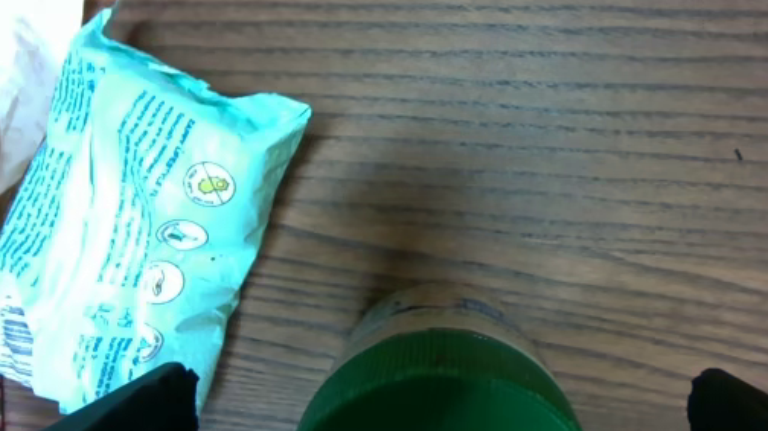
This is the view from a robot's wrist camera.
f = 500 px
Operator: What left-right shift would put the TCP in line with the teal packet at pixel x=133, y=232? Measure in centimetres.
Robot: 9.4 centimetres left
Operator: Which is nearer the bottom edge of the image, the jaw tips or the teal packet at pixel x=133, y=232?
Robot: the jaw tips
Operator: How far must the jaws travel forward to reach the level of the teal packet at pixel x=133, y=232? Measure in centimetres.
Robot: 5.5 centimetres
